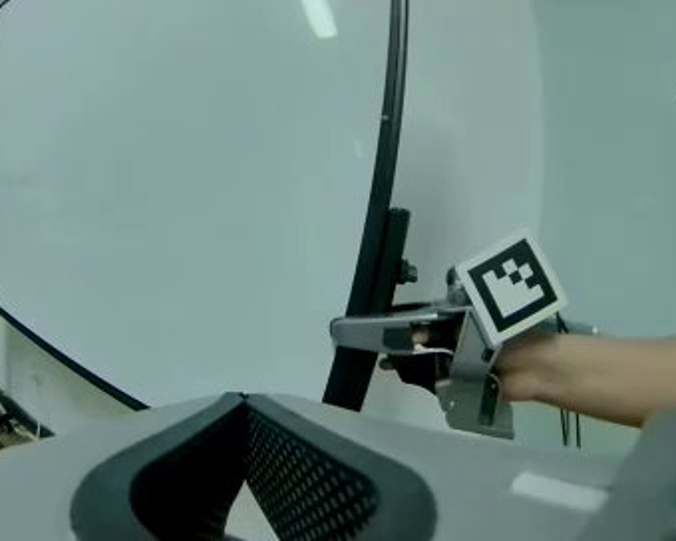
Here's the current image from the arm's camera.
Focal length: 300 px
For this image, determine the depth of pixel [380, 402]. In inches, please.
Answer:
approx. 30 inches
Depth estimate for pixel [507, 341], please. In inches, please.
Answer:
approx. 9 inches
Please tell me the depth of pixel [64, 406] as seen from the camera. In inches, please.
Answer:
approx. 31 inches
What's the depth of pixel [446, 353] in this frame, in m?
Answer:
approx. 0.28 meters
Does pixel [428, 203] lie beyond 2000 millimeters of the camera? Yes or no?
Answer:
no
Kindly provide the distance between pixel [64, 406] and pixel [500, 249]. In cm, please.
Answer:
approx. 136 centimeters
